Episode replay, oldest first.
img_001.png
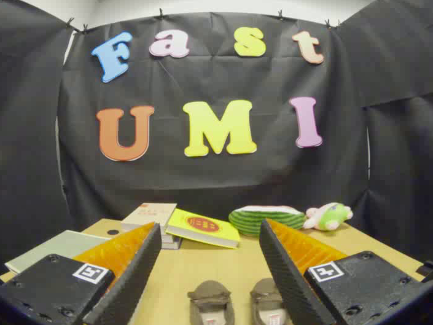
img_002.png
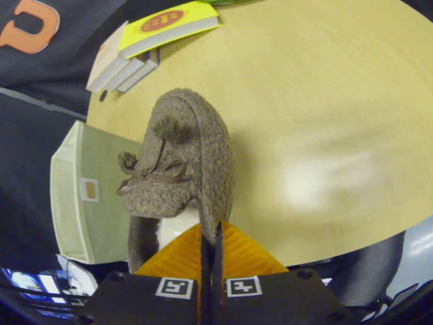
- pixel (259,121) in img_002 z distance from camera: 30.6 centimeters
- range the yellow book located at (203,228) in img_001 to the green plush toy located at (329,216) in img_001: 48.3 centimeters
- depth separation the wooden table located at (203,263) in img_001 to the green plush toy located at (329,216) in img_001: 10.0 centimeters
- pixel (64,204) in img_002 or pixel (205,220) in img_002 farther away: pixel (64,204) in img_002
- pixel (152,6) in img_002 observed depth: 50.1 centimeters
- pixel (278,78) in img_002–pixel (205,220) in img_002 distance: 28.6 centimeters
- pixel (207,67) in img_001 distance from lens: 101.3 centimeters
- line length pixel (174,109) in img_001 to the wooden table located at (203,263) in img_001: 83.8 centimeters
